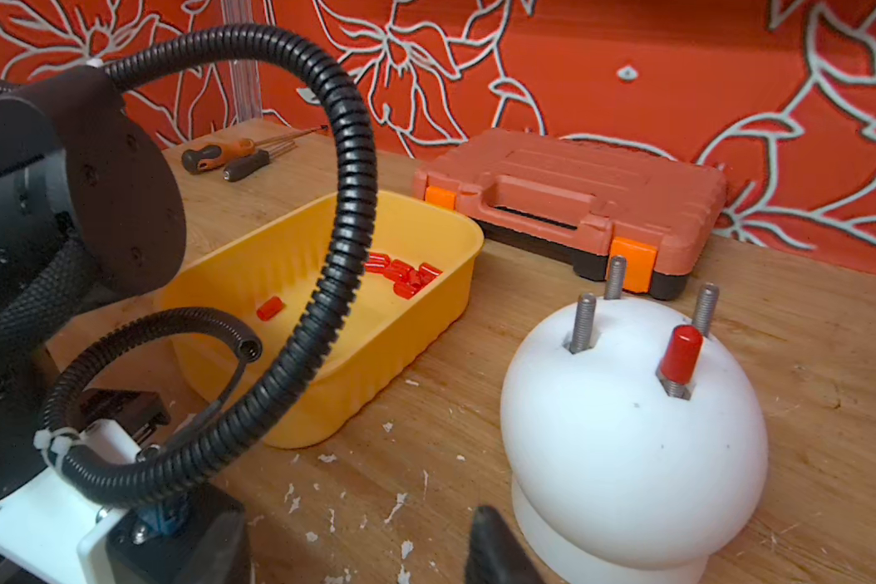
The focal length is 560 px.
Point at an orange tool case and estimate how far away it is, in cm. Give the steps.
Pixel: (579, 201)
Endpoints: (428, 162), (706, 239)
Span in pixels = √((706 − 428)² + (239 − 162)²) = 288 px
Real span ≈ 26.8 cm
Depth = focal length × real span ÷ span in pixels = 560 × 26.8 ÷ 288 = 52.1 cm
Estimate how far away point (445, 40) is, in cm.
74.4
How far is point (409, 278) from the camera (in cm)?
51.0
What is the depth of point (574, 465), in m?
0.24
